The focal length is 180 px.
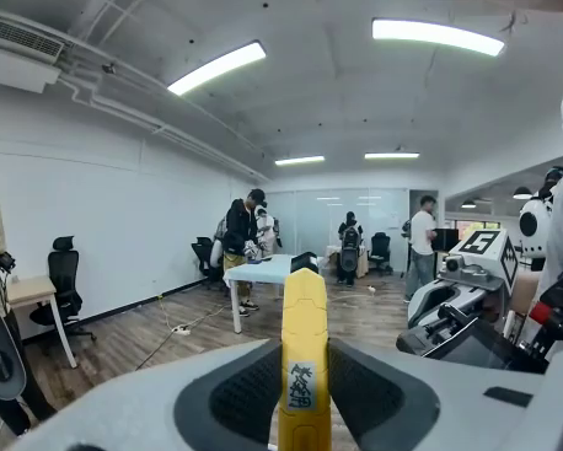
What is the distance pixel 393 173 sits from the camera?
4.478m

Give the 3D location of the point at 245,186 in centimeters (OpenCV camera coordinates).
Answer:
(-104.1, -113.4, 533.5)

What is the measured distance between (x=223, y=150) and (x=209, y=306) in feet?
11.284

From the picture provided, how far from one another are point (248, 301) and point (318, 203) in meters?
3.434

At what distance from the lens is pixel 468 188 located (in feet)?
9.473

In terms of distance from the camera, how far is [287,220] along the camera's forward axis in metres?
5.528

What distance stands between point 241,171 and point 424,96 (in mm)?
4524

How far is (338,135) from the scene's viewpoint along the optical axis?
423.0 cm

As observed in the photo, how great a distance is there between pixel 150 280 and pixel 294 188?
168.63 inches

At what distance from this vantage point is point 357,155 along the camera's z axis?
191.38 inches

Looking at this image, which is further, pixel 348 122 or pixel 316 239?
pixel 316 239

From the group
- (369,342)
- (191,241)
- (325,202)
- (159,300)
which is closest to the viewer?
(369,342)

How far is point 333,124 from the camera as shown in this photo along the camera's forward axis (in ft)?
12.806

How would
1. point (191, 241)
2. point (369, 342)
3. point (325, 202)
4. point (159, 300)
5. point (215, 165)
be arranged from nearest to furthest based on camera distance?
point (369, 342), point (159, 300), point (191, 241), point (215, 165), point (325, 202)

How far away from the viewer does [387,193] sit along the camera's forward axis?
453.2 cm

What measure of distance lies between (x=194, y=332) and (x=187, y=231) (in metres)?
2.166

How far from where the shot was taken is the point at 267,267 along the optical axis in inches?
79.37

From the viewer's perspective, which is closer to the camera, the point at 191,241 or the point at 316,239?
the point at 191,241

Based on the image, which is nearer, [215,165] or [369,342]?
[369,342]

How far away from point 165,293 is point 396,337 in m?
3.573

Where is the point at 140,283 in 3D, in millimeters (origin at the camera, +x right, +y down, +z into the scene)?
(-2262, 854, 2534)

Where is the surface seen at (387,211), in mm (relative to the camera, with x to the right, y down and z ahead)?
(2819, -415, 4510)

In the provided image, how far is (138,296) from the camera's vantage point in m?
2.448
